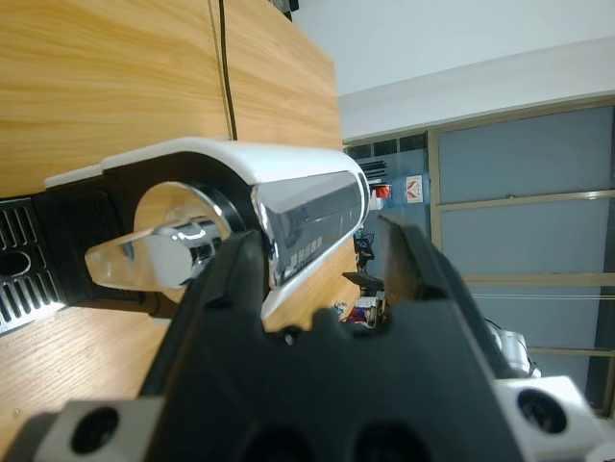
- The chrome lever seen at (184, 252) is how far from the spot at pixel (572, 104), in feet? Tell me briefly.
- Estimated: 9.1 feet.
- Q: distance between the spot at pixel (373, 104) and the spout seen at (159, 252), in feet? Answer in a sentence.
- I get 8.1 feet.
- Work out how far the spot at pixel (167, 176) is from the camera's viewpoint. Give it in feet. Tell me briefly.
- Around 0.5 feet.
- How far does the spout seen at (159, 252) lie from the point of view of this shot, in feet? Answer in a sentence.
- It's 0.4 feet away.
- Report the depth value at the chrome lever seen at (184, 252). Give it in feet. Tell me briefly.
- Depth: 0.4 feet.
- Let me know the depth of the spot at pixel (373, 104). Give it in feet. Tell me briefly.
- Looks like 7.3 feet.
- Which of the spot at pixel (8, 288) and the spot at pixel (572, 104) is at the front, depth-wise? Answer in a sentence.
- The spot at pixel (8, 288) is in front.
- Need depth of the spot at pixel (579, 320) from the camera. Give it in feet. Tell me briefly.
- About 7.3 feet.
